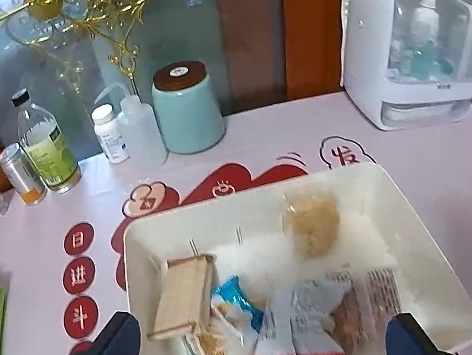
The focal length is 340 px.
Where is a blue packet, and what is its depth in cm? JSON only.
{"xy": [240, 298], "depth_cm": 34.0}
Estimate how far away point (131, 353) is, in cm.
10.1
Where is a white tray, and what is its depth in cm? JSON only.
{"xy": [420, 249], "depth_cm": 33.8}
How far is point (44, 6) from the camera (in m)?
0.378
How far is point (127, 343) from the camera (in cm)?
9.9
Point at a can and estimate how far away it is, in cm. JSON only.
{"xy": [21, 173], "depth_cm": 47.2}
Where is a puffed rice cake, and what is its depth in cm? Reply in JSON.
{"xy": [311, 221], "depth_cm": 38.7}
